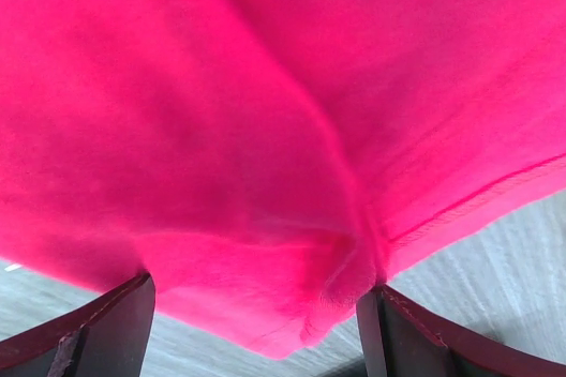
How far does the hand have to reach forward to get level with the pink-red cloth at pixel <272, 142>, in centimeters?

1.2 cm

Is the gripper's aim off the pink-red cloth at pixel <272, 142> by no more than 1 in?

no

